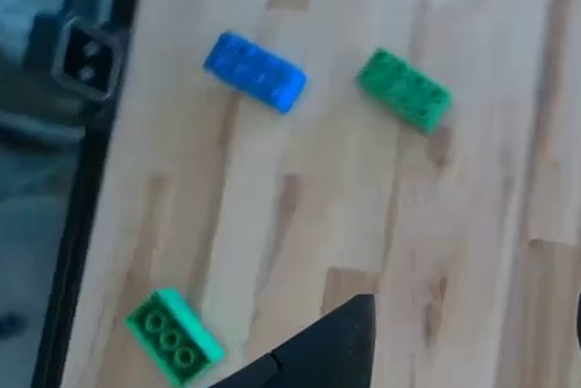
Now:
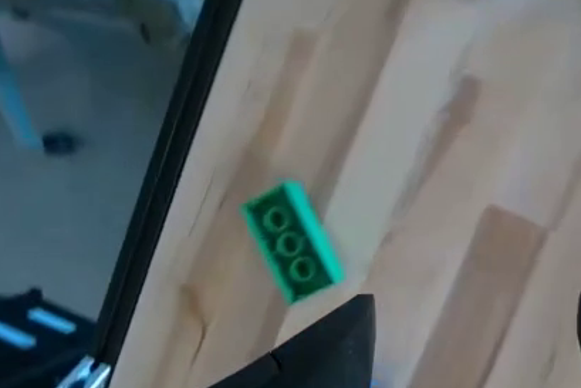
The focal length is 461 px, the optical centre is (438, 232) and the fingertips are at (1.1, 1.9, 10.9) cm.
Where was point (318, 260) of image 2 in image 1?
[196, 346]
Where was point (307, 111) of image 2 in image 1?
[171, 232]
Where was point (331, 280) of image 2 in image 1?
[209, 360]
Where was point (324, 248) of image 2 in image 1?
[200, 335]
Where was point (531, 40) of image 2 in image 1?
[329, 137]
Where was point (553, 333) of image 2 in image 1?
[406, 358]
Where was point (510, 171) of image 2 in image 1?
[338, 237]
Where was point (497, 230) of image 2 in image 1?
[340, 286]
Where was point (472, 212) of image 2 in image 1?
[317, 277]
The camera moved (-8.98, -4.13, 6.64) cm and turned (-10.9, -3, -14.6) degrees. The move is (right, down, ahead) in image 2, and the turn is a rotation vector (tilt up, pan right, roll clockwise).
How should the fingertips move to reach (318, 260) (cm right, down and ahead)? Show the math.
Same point in image 1: (196, 346)
Lens distortion: small
Corrected for the turn = (196, 346) rotated by (10.9, 3, 14.6) degrees = (220, 197)
Shift in x = 220 - 318 = -98 px
Pixels from centre = 220 - 438 = -218 px
Depth = (focal length · move right - pixels from centre · move ahead) / shift = (461 · (-8.98) - (-218) · 6.64) / (-98) = (-4139.78 - (-1447.52)) / (-98) = -2692.26 / (-98) = 27.5 cm
Right of the camera = (x - centre x) · depth / focal length = (318 - 438) · 27.5 / 461 = -7.2 cm
Down from the camera = (y - centre y) · depth / focal length = (260 - 232) · 27.5 / 461 = 1.7 cm
Offset = (right, down, depth) - fingertips = (-7.2, 1.7, 27.5) - (1.1, 1.9, 10.9) = (-8.3, -0.2, 16.6) cm
Would closing now pinch that exact spot? no
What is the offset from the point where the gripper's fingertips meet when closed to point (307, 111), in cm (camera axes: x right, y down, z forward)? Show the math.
Same point in image 1: (171, 232)
Lens distortion: small
Corrected for the turn = (171, 232) rotated by (10.9, 3, 14.6) degrees = (214, 80)
Shift in x = 214 - 307 = -93 px
Pixels from centre = 214 - 438 = -224 px
Depth = (focal length · move right - pixels from centre · move ahead) / shift = (461 · (-8.98) - (-224) · 6.64) / (-93) = (-4139.78 - (-1487.36)) / (-93) = -2652.42 / (-93) = 28.5 cm
Right of the camera = (x - centre x) · depth / focal length = (307 - 438) · 28.5 / 461 = -8.1 cm
Down from the camera = (y - centre y) · depth / focal length = (111 - 232) · 28.5 / 461 = -7.5 cm
Offset = (right, down, depth) - fingertips = (-8.1, -7.5, 28.5) - (1.1, 1.9, 10.9) = (-9.2, -9.4, 17.6) cm
Would closing now pinch that exact spot? no
